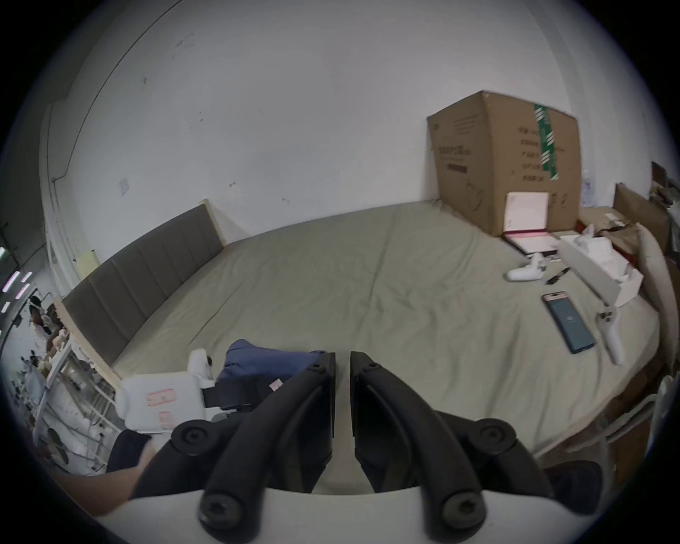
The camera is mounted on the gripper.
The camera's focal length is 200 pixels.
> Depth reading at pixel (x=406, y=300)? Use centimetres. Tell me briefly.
Judging by eye, pixel (x=406, y=300) is 41.9 centimeters from the camera.
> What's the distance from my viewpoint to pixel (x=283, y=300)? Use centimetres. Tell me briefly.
Pixel (x=283, y=300) sits 53.0 centimeters from the camera.
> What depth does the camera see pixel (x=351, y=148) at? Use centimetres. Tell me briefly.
The camera depth at pixel (x=351, y=148) is 98.9 centimeters.
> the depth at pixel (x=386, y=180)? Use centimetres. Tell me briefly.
Pixel (x=386, y=180) sits 106.1 centimeters from the camera.
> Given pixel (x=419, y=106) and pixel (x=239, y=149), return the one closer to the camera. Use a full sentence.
Between pixel (x=419, y=106) and pixel (x=239, y=149), the one closer to the camera is pixel (x=419, y=106).
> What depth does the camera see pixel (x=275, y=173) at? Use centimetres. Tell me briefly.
Along the camera's viewing axis, pixel (x=275, y=173) is 108.8 centimeters out.
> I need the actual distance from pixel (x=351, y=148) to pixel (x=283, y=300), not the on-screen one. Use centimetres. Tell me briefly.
The Euclidean distance from pixel (x=351, y=148) to pixel (x=283, y=300) measures 91.9 centimeters.
